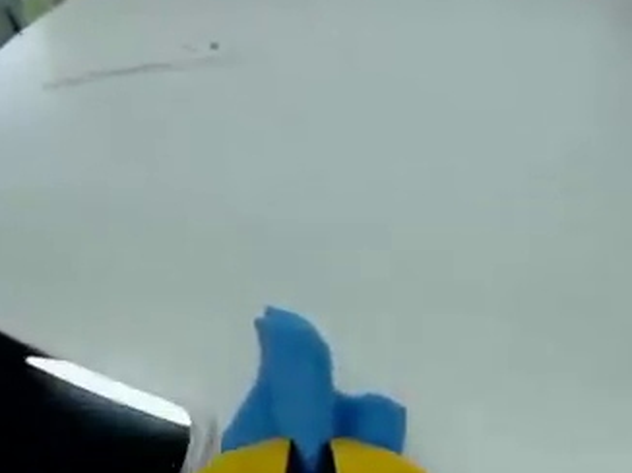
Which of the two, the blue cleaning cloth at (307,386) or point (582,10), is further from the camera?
Point (582,10)
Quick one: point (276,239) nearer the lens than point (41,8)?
Yes
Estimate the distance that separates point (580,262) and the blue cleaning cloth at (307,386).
17.6cm
